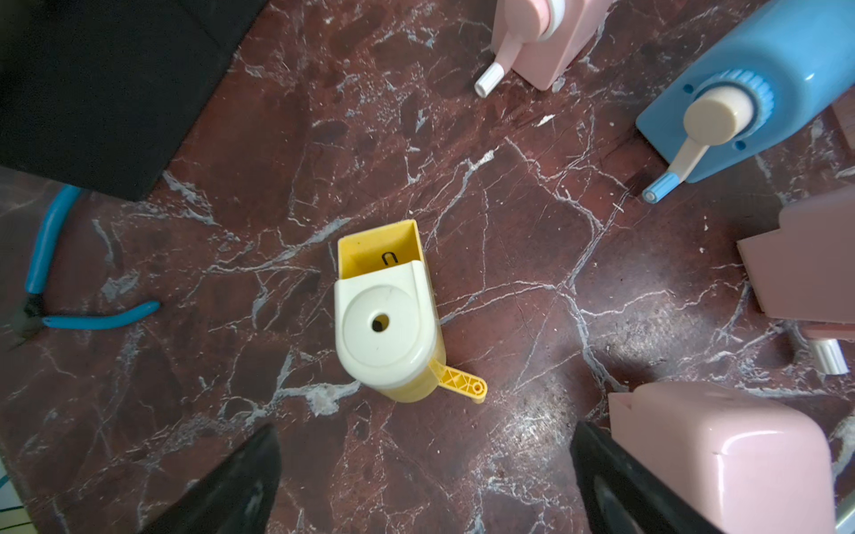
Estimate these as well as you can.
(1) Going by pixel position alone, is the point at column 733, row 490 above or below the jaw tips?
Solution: below
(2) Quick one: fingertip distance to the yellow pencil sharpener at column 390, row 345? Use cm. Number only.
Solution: 4.1
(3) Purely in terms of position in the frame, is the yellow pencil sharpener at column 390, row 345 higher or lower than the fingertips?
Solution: higher
